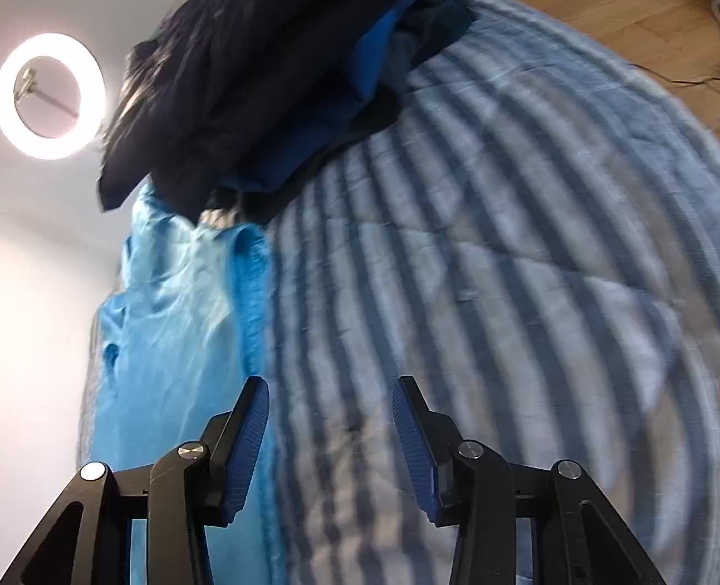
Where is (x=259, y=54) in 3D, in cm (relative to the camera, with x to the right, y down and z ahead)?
(-5.6, -14.1, 16.3)

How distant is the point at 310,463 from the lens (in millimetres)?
168

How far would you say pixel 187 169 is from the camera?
0.704 ft

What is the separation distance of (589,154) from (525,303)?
8.3 centimetres

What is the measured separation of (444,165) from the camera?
0.19 meters

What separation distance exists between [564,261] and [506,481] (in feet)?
0.32

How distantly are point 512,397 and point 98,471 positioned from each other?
0.14 metres

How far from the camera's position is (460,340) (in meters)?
0.15

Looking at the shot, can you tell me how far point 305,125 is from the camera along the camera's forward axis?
0.23 meters

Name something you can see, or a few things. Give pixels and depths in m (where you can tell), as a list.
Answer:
- bedcover [505, 261]: 0.146 m
- ring light [49, 95]

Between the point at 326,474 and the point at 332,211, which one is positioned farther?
the point at 332,211

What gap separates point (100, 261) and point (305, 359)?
899 mm

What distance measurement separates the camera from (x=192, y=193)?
0.23 metres

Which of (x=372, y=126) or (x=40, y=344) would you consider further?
(x=40, y=344)

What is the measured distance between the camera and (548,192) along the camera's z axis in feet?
0.46

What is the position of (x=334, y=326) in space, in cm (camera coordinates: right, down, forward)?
(-1.4, 2.0, 19.7)

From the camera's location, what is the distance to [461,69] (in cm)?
20.4

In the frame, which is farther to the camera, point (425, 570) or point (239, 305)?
point (239, 305)
